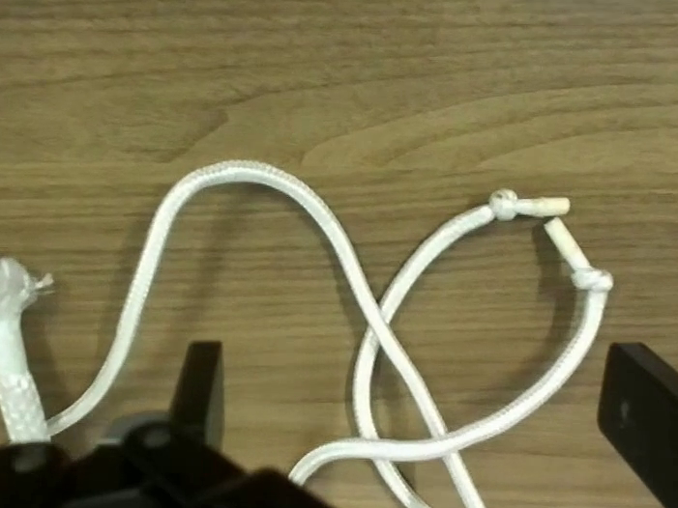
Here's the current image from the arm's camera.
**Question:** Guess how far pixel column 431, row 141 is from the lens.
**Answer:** 25.3 centimetres.

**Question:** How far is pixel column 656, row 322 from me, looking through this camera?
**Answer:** 28.2 centimetres.

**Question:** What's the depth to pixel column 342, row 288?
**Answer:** 26.4 centimetres.

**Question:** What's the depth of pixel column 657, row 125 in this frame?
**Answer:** 26.1 centimetres.

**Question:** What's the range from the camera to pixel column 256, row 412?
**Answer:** 27.3 centimetres.

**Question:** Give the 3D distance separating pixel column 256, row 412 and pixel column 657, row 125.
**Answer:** 18.0 centimetres.

